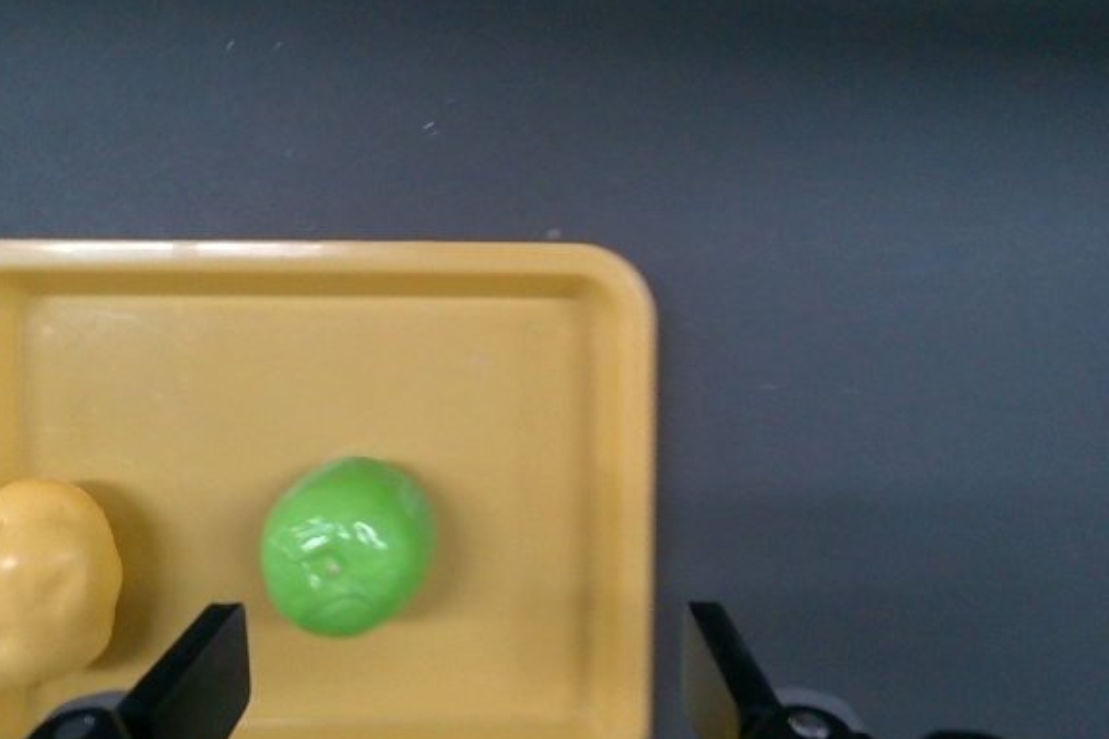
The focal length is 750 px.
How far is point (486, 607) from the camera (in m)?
0.380
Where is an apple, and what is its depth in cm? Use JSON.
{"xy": [348, 546], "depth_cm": 30.9}
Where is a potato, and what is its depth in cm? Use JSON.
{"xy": [39, 580], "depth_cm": 32.1}
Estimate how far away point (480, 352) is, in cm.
37.5
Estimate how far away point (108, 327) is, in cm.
36.7
